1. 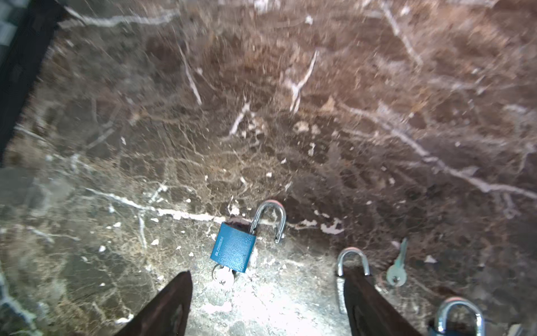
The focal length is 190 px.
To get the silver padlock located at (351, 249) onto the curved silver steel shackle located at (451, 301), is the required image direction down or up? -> down
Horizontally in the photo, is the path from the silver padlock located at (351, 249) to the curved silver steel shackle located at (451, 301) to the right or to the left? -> right
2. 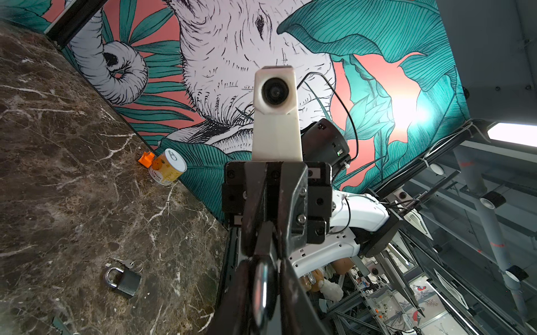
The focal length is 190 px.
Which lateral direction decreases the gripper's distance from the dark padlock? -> left
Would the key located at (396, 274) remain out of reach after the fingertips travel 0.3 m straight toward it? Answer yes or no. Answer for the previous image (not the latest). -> no
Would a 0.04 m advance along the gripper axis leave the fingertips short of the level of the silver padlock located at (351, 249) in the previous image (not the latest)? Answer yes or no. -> yes
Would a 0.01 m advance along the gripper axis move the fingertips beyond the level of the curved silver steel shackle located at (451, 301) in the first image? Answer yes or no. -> no
